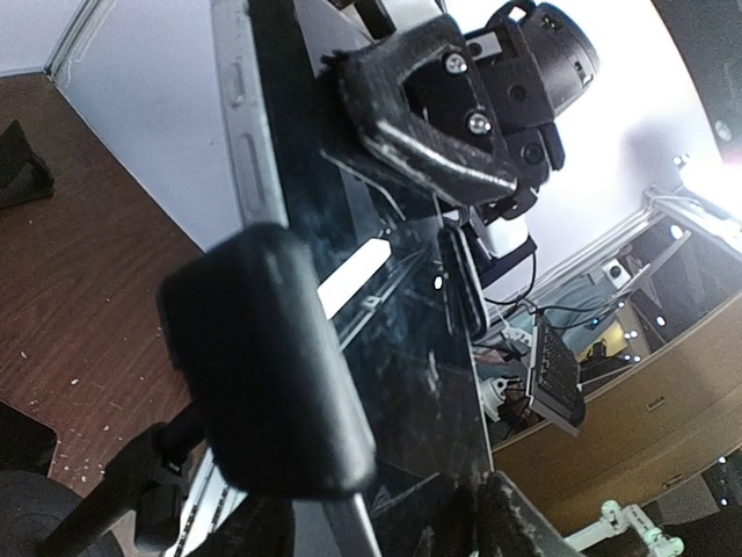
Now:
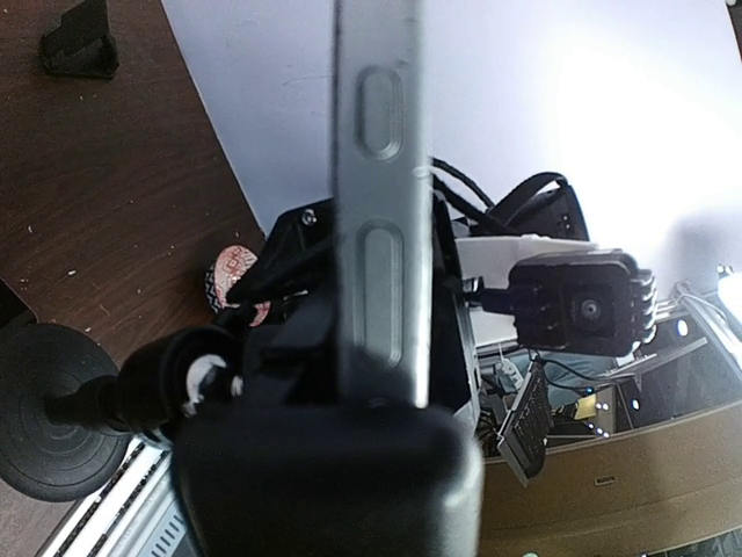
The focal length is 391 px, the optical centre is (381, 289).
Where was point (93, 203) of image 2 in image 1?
[73, 313]
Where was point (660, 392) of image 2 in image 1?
[678, 300]
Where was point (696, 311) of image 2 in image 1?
[670, 209]
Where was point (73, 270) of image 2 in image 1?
[75, 379]
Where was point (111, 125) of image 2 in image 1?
[66, 237]
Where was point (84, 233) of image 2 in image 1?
[74, 343]
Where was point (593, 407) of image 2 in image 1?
[622, 339]
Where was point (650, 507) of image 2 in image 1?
[709, 411]
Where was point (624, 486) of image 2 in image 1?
[676, 401]
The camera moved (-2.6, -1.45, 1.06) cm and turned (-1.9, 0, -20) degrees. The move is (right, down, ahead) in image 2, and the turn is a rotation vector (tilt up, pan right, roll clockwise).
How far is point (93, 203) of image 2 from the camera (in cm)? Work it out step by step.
In image 1: (73, 313)
Lens distortion: too large to triangulate
Depth ≈ 37.0 cm
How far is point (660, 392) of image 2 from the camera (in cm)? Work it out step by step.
In image 1: (678, 300)
Lens distortion: too large to triangulate
Depth ≈ 337.0 cm
